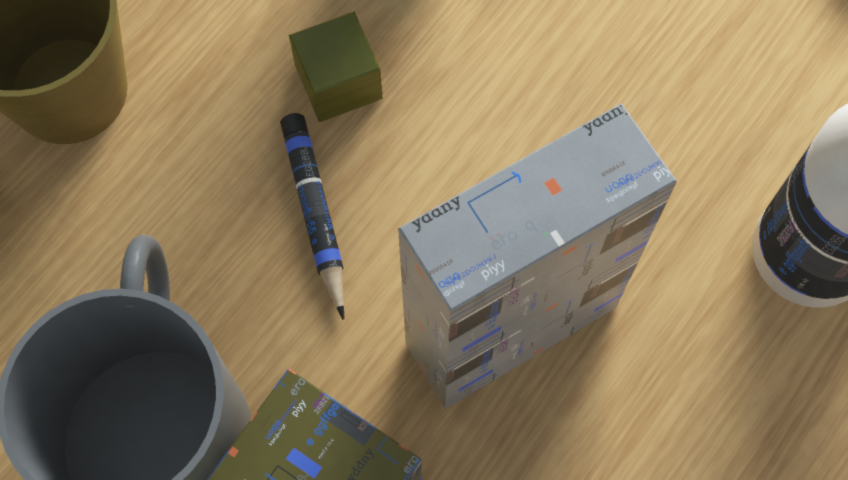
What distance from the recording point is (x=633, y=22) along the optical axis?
0.689 meters

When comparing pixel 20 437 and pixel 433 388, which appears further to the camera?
pixel 433 388

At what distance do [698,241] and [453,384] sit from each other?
0.154 m

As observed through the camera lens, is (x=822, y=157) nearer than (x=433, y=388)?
Yes

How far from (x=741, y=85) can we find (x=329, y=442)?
29.3cm

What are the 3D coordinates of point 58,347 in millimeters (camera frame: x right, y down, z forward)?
(-157, 46, 563)

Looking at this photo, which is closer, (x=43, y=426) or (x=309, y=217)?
(x=43, y=426)

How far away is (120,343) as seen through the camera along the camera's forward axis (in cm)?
60.2

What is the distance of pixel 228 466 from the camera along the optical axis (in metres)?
0.539

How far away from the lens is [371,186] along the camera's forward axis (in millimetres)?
659

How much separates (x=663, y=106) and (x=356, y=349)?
0.661 feet

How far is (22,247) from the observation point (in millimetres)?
649

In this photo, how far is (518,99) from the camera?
26.55 inches

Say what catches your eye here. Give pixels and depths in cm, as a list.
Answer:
- cube [336,66]: 64.2 cm
- mug [119,386]: 62.1 cm

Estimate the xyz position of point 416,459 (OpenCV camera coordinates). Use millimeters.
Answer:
(-3, 90, 539)

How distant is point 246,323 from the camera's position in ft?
2.085

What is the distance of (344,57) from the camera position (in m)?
0.643
